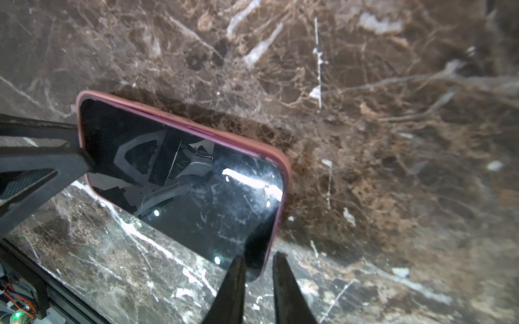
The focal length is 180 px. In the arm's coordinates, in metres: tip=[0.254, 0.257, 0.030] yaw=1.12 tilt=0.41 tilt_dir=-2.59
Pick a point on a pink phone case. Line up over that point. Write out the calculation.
Pink phone case: at (255, 149)
Where the gripper would land: (259, 259)
Error right in the picture ≈ -0.002 m
Error up in the picture ≈ 0.055 m
Picture right, in the arm's axes = (cos(yaw), sin(yaw)) = (cos(1.12), sin(1.12)) = (0.436, 0.900)
Picture up, in the arm's axes = (-sin(yaw), cos(yaw)) = (-0.900, 0.436)
Move = error right × picture right + error up × picture up = -0.002 × (0.436, 0.900) + 0.055 × (-0.900, 0.436) = (-0.050, 0.022) m
Target = tip + move = (0.254, 0.257) + (-0.050, 0.022) = (0.204, 0.279) m
Length of the move = √((-0.050)² + 0.022²) = 0.055 m
Lined up already (within 0.02 m)? 0.055 ≥ 0.02, so no
